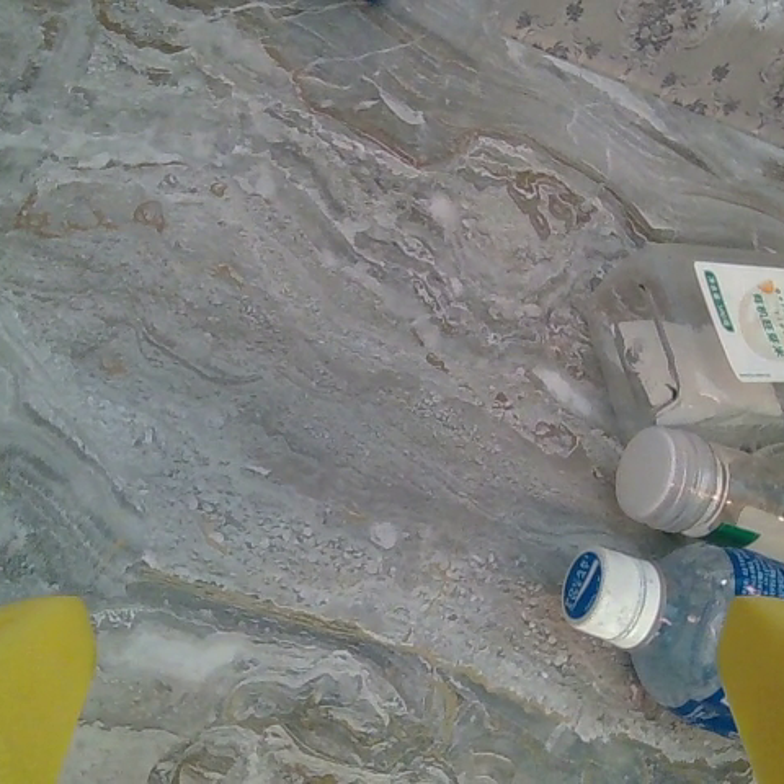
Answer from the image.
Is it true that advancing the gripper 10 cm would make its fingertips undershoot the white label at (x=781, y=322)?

yep

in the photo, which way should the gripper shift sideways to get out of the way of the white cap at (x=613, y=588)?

left

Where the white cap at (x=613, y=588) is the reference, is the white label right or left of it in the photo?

right

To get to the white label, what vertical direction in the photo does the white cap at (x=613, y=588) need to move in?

up

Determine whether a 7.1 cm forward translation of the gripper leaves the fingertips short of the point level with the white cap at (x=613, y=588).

yep

